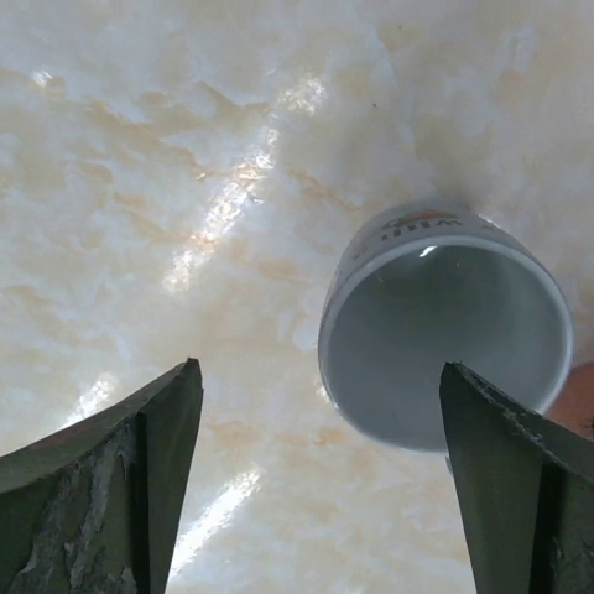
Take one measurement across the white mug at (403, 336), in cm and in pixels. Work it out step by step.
True size ~ 6.5 cm
Endpoints: (320, 372), (550, 275)
Apparent size = sqrt((550 - 320)**2 + (372 - 275)**2) = 250 px
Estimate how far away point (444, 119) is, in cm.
20.4
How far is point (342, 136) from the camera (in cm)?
20.8
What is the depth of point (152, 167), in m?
0.216
